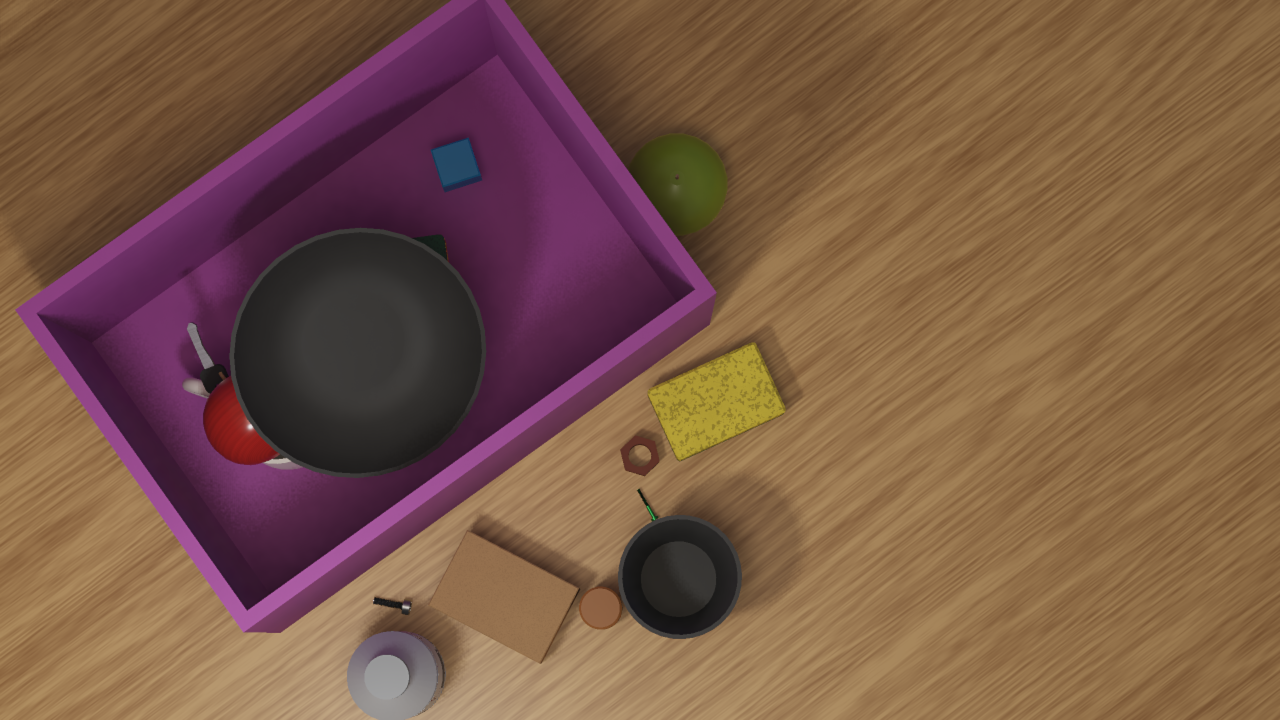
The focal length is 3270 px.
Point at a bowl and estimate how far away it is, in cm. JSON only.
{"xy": [357, 352], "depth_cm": 223.7}
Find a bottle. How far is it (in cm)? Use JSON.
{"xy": [396, 675], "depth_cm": 219.7}
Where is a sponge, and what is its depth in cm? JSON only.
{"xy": [716, 401], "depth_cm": 233.5}
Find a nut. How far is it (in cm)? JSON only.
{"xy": [634, 443], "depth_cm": 234.7}
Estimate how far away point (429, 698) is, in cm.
224.0
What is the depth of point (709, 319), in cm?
232.0
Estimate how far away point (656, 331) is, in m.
2.146
